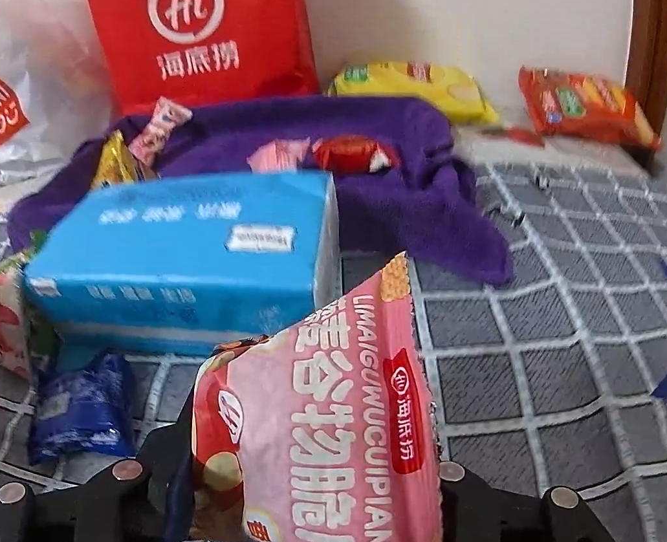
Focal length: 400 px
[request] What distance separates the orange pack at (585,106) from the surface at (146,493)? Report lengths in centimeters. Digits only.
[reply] 52.1
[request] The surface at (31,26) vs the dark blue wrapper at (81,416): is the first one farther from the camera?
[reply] yes
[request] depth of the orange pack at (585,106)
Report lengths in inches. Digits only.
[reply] 14.8
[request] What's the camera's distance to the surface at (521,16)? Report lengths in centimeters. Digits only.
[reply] 39.6
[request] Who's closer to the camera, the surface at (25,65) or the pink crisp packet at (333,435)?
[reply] pink crisp packet at (333,435)
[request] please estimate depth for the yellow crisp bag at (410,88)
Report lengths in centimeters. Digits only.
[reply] 38.6
